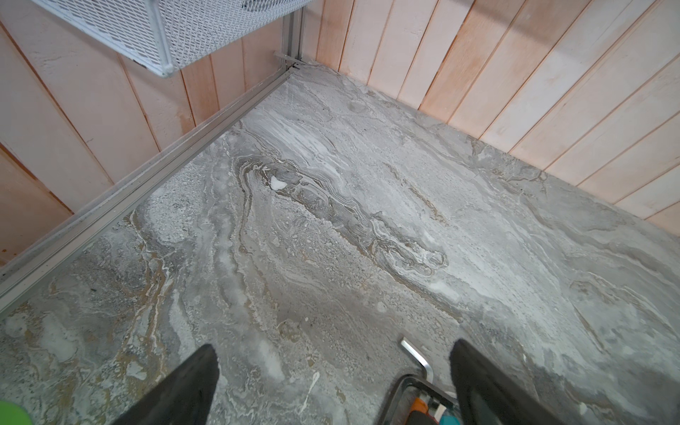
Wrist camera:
Operator: How far into the scene is pixel x=187, y=318, counting from the camera?
Robot: About 20.3 cm
Operator: What's the z-distance of pixel x=349, y=243 from the camera?
Robot: About 27.7 cm
Operator: What depth does the camera see pixel x=568, y=279 at?
Robot: About 32.1 cm
Operator: What's the camera's distance to pixel x=290, y=186?
Robot: About 30.3 cm
Operator: Quick one: depth of pixel x=319, y=139?
Robot: About 36.2 cm
Operator: Judging by depth only, is pixel x=512, y=396 nearer to the viewer than pixel x=554, y=74? Write 1 for yes and 0 for no.
Robot: 1
Operator: Work out how far pixel x=319, y=139 is from pixel x=187, y=318.
Robot: About 26.9 cm
